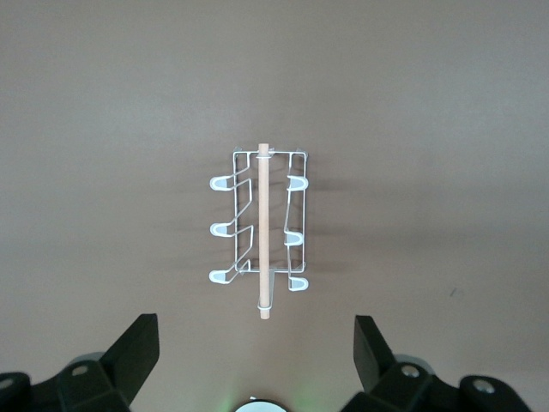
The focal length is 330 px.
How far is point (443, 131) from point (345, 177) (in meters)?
0.19

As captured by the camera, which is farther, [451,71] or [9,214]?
[9,214]

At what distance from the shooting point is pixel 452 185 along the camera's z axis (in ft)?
2.01

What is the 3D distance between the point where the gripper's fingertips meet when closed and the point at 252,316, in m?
0.53

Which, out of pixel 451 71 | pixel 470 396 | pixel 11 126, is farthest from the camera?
pixel 11 126

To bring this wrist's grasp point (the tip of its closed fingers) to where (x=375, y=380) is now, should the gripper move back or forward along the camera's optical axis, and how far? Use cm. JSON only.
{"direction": "back", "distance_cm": 4.3}

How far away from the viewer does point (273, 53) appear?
1.901 feet

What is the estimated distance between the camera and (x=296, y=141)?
0.61 m

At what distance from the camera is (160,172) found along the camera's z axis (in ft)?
2.05

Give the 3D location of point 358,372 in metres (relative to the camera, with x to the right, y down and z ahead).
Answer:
(0.035, 0.070, 0.143)

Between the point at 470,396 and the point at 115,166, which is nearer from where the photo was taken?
the point at 470,396

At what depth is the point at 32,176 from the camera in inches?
24.94

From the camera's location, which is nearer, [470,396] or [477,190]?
[470,396]

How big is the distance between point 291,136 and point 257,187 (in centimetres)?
11.2

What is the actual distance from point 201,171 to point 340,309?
383 millimetres

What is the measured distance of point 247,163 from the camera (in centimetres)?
61.1

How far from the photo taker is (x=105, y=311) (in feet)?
2.23

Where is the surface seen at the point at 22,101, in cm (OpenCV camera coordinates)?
(-46.9, -19.9, 60.8)

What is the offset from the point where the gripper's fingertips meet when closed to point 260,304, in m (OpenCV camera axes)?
(-0.014, 0.072, 0.309)

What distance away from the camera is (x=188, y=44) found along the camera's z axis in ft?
1.91

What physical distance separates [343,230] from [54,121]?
0.58m

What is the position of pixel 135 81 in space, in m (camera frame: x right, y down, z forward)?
(-0.255, -0.232, 0.596)

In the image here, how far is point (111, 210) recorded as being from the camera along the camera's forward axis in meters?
0.64

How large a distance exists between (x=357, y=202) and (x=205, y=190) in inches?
11.27

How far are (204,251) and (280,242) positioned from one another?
149 millimetres

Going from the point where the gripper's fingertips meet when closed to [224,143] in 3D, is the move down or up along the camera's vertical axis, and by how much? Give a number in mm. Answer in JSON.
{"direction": "up", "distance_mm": 183}

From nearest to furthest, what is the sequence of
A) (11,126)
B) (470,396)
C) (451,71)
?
(470,396) → (451,71) → (11,126)
